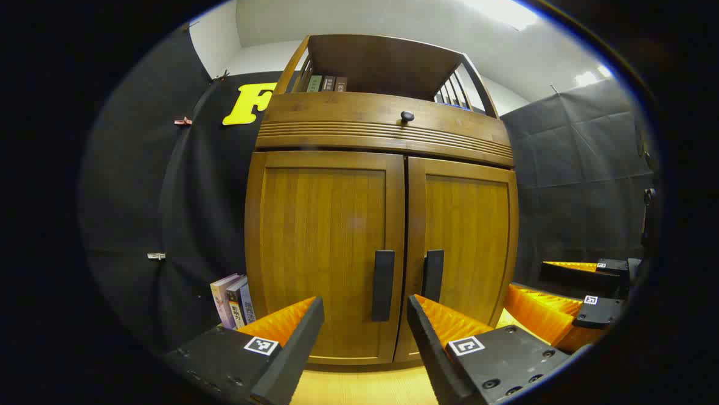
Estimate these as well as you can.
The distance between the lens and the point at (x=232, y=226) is 68.8 cm.
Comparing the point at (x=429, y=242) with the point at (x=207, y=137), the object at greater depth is the point at (x=207, y=137).
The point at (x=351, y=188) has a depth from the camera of 32.7 cm.
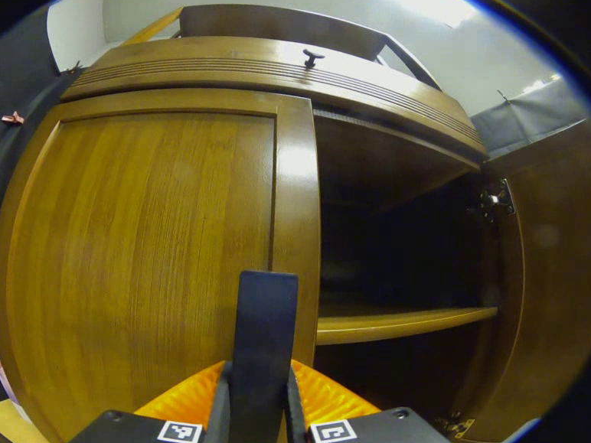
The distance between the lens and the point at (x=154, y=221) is 14.3 cm.
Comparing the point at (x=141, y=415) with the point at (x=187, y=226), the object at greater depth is the point at (x=187, y=226).
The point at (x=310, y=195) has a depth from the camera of 17.7 cm.
